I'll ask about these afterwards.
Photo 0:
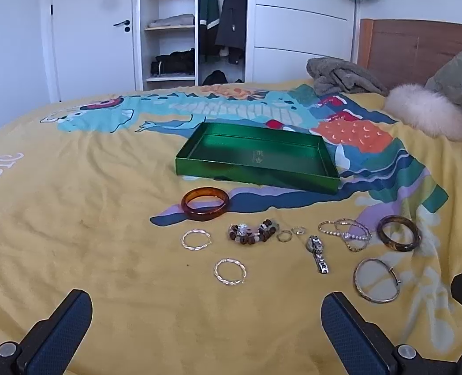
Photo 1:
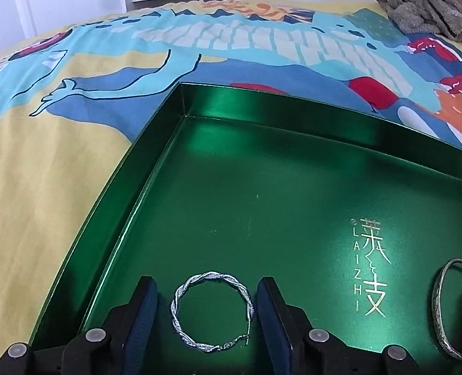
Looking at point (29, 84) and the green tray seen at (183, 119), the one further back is point (29, 84).
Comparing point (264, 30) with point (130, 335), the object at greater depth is point (264, 30).
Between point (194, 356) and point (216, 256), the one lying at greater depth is point (216, 256).
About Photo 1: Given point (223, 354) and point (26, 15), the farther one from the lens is point (26, 15).
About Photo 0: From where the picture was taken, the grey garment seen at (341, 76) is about 95 cm away.
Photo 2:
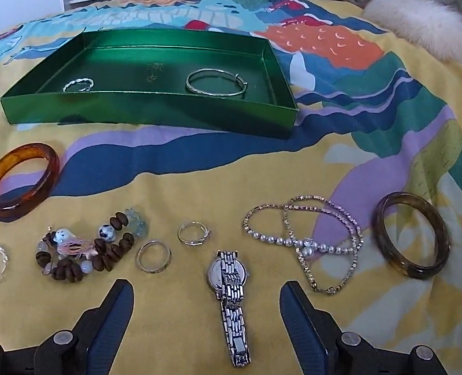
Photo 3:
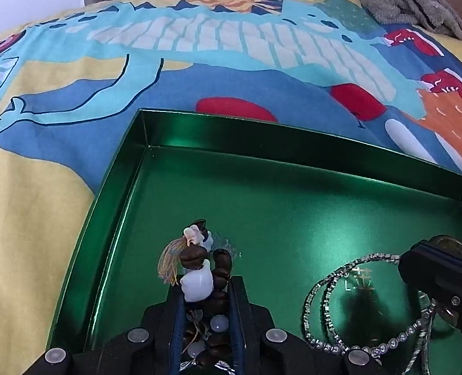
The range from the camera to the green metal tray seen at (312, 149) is 18 cm.
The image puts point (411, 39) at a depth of 40 cm.
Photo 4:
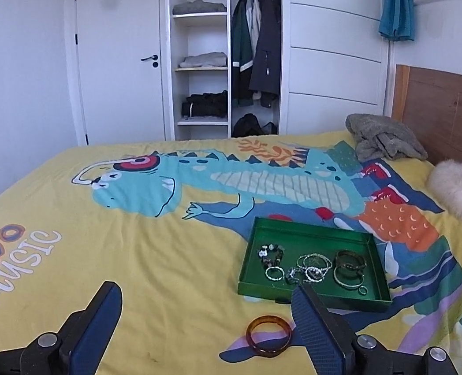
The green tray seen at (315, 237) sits 63 cm from the camera.
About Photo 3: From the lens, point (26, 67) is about 28 cm away.
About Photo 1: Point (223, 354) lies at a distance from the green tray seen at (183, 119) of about 17 cm.
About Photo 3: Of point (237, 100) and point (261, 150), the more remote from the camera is point (237, 100).
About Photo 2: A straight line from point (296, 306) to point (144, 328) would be 8 cm long.
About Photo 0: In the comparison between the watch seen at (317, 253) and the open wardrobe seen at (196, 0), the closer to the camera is the watch.
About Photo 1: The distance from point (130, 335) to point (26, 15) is 252 cm.
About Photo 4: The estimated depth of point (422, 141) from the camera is 113 cm.
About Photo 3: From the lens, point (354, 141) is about 17 cm away.
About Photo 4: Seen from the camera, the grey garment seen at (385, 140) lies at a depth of 91 cm.
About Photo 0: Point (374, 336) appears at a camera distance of 7 cm.
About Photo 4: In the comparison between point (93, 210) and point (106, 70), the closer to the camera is point (93, 210).
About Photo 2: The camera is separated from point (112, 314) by 8 cm.
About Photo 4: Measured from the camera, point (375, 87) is 155 cm away.
